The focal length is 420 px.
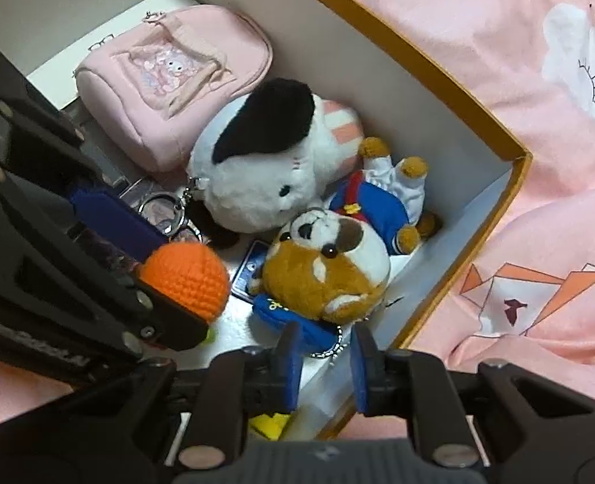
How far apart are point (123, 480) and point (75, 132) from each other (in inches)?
6.37

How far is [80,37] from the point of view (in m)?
0.271

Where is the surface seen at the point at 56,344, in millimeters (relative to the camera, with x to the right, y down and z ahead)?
(-56, 24, 88)

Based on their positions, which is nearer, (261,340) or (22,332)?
(22,332)

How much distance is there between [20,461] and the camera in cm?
4.9

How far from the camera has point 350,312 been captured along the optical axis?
0.694ft

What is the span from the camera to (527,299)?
25.0cm

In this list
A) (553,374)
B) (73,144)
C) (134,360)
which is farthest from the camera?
(553,374)

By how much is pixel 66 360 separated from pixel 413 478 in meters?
0.086

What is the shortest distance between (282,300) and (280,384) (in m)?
0.117

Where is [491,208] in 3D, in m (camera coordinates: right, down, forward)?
(0.091, -0.016, 0.191)

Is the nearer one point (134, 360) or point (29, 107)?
point (134, 360)

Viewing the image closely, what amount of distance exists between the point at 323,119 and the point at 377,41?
0.053 metres

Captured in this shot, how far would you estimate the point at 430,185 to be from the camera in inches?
10.21

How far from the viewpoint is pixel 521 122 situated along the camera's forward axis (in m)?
0.282

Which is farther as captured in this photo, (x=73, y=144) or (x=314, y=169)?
(x=314, y=169)

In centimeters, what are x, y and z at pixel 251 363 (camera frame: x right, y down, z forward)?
(-1.2, 3.0, 10.6)

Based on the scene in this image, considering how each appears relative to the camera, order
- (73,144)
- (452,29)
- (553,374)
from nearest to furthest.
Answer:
(73,144), (553,374), (452,29)

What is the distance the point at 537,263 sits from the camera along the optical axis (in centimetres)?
25.1

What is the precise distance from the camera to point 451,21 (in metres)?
0.291

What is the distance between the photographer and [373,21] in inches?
8.02

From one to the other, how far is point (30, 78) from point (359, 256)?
25.8 cm

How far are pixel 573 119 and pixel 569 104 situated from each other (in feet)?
0.057
